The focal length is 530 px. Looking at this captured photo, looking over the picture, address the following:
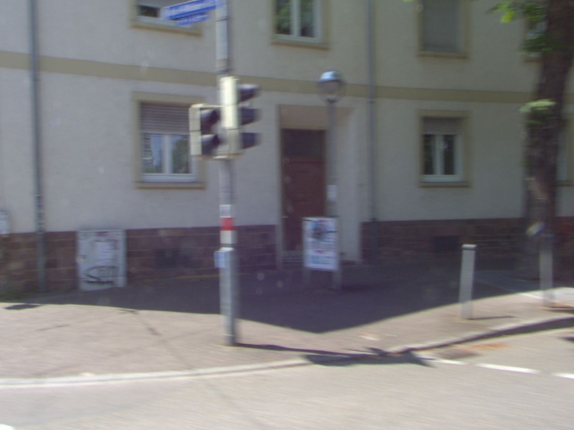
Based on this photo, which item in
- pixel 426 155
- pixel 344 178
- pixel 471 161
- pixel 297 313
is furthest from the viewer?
pixel 426 155

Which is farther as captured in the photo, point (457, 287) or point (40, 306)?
point (457, 287)

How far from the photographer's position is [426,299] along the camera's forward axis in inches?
344

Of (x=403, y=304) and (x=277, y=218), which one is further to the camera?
(x=277, y=218)

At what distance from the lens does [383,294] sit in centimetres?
912

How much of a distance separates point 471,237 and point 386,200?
98.0 inches

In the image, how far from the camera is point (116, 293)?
29.9 ft

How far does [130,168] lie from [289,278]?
148 inches

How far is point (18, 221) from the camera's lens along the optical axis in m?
9.04

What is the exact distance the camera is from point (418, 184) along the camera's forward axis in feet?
43.1

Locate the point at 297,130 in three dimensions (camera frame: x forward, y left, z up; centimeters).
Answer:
(1273, -23, 192)

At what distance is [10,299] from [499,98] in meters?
12.0

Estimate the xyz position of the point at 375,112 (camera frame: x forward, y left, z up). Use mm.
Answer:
(12641, -2018, 2292)

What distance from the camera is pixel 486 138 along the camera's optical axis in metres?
13.8

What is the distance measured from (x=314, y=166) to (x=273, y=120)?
1800 mm

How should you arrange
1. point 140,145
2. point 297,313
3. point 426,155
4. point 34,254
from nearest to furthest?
point 297,313, point 34,254, point 140,145, point 426,155

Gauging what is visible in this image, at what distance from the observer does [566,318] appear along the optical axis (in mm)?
7494

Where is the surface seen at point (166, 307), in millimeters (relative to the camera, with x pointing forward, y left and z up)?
(8215, 1899, -1400)

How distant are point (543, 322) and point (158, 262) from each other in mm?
6710

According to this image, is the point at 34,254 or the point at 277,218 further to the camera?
the point at 277,218

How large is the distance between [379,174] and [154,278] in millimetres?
5738

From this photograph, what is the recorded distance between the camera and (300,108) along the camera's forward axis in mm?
12038

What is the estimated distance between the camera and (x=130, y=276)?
33.0 ft
